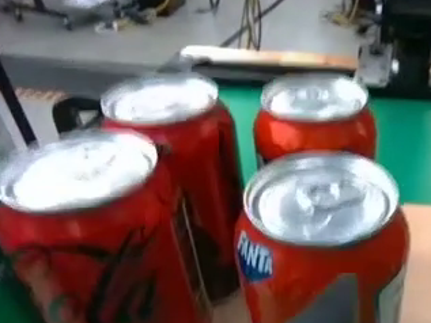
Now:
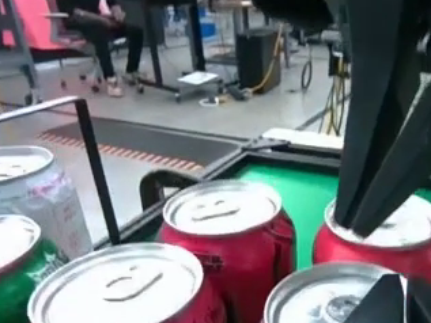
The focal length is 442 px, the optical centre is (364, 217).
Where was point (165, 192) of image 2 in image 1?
[81, 116]
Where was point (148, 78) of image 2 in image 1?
[25, 1]
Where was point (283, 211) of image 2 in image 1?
[220, 102]
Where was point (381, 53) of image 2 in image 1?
out of view
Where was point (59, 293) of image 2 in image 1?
[19, 180]
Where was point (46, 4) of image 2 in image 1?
out of view
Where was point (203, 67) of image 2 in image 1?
out of view
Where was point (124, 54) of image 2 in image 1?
out of view
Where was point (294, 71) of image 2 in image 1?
out of view
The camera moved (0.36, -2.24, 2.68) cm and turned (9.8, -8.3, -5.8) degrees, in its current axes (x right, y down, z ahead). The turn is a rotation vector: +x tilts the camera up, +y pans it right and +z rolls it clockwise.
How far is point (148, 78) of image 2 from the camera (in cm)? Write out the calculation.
Match in image 1: (25, 1)
Lens distortion: too large to triangulate
Depth by eye ≈ 423.6 cm
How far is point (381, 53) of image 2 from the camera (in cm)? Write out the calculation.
Match in image 1: out of view, so can't triangulate
Depth by eye ≈ 13.6 cm
